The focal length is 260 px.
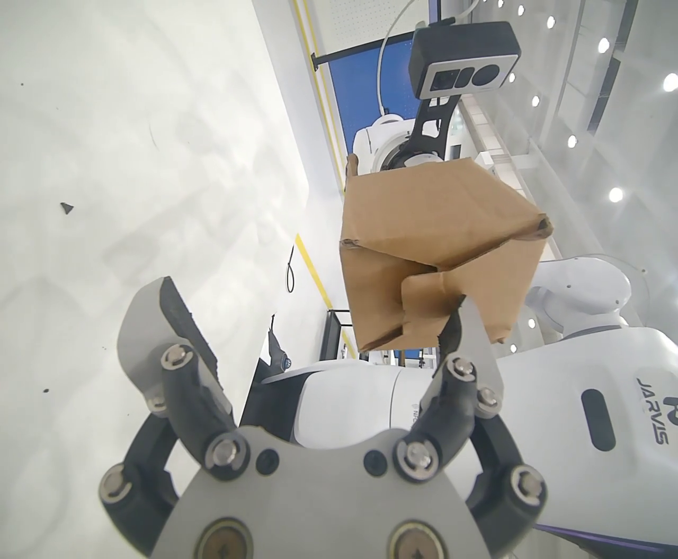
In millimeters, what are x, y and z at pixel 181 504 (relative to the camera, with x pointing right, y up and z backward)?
(-30, -46, -50)

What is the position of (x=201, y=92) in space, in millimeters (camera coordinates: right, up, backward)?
(-142, 222, -281)

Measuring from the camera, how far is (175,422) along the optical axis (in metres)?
0.06

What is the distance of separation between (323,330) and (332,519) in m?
2.56

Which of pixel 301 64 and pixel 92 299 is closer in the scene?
pixel 92 299

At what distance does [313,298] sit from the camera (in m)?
2.33

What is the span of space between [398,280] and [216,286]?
0.25 m

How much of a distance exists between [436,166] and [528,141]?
6196 millimetres

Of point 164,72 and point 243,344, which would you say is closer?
point 164,72

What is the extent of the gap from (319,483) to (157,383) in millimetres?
55

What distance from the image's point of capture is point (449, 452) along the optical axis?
0.06 metres

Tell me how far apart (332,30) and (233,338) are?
9.995ft

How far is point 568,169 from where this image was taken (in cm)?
379.9

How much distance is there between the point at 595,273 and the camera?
1.324ft

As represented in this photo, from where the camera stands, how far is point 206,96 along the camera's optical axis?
0.29m

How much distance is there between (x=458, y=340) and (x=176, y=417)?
95 mm

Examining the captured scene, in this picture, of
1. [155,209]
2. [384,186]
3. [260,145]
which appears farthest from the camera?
[260,145]

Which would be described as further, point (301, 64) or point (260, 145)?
point (301, 64)

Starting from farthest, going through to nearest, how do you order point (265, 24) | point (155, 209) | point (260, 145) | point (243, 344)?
point (265, 24) > point (260, 145) > point (243, 344) > point (155, 209)

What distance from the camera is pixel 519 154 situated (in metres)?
4.49

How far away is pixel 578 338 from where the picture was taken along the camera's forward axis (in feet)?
1.13

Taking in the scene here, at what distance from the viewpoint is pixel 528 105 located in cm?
430.5

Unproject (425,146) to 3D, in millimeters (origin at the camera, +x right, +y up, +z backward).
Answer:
(101, 138, -249)
